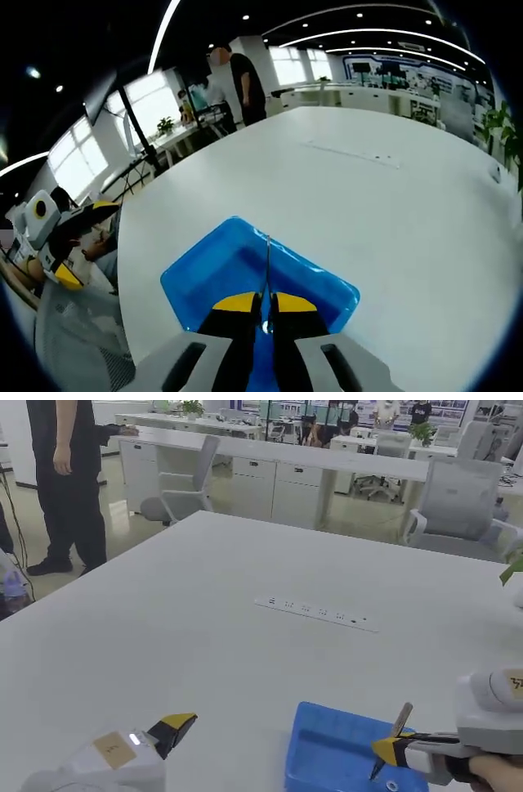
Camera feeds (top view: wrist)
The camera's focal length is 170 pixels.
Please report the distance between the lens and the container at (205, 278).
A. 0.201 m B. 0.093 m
A
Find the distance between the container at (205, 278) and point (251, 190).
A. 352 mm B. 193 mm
B
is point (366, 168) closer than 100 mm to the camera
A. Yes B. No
B
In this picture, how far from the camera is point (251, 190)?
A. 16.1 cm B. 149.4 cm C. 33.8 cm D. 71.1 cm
C
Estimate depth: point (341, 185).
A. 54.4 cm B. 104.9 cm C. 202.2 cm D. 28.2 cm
D
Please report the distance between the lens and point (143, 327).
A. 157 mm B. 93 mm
A
